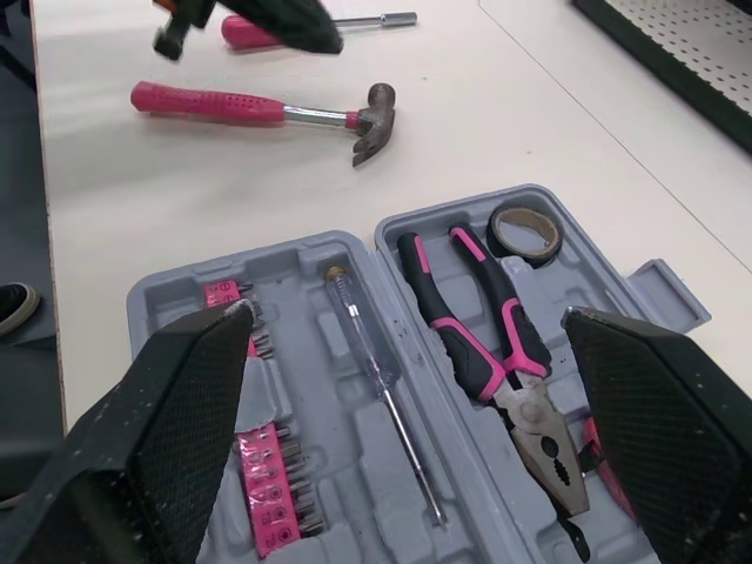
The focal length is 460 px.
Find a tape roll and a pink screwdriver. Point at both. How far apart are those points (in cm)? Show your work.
Tape roll: at (538, 222), depth ≈ 28.1 cm
Pink screwdriver: at (241, 34), depth ≈ 37.4 cm
Gap in the image plane ≈ 26.9 cm
Depth gap = 37.4 − 28.1 = 9.3 cm
Distance = √(gap in the image plane² + depth gap²) = √(26.9² + 9.3²) = 28.5 cm
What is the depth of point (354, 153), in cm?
32.0
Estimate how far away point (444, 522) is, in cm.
18.3
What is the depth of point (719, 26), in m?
0.44
